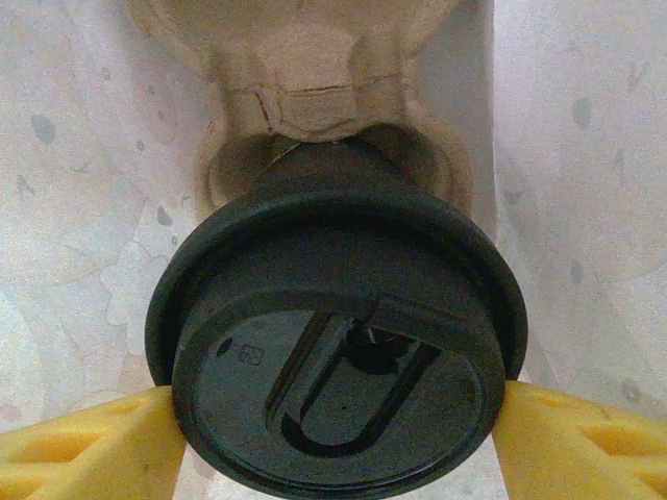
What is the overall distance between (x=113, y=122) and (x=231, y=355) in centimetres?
9.5

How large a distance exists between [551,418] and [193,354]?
0.066 metres

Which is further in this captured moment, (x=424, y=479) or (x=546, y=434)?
(x=424, y=479)

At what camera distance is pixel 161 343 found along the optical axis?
91 mm

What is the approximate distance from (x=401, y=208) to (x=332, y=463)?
0.058 metres

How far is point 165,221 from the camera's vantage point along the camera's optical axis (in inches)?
5.82

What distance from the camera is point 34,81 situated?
0.104m

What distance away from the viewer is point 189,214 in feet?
0.534

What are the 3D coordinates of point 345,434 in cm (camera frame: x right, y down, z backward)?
(0.2, 4.0, -8.7)

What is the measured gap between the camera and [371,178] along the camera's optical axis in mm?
83

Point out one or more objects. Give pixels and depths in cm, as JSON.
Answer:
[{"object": "takeout coffee", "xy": [339, 344], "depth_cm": 7.6}]

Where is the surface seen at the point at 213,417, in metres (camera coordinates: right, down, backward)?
(-0.025, 0.035, -0.084)

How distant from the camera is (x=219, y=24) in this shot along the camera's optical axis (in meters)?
0.133

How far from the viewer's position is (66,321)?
4.13 inches

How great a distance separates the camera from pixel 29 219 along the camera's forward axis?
0.325ft

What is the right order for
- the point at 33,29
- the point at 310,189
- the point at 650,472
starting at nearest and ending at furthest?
the point at 650,472 → the point at 310,189 → the point at 33,29

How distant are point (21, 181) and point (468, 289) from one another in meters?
0.108

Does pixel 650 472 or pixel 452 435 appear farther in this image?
pixel 452 435
